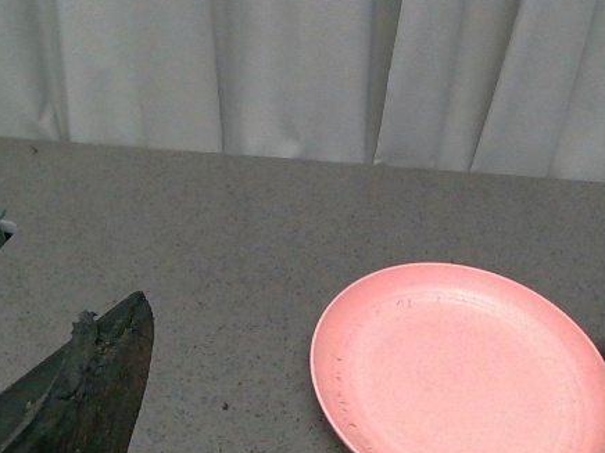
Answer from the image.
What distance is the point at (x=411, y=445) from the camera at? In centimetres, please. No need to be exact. About 38 centimetres.
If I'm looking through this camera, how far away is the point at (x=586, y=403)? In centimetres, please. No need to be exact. It's 40 centimetres away.
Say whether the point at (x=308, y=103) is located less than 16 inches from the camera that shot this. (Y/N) N
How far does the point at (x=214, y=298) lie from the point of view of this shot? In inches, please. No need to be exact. That's 20 inches.
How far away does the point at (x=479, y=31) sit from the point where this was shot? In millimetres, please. I'd say 615 millimetres.
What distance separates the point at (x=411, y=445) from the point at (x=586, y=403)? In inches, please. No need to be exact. Approximately 5 inches.
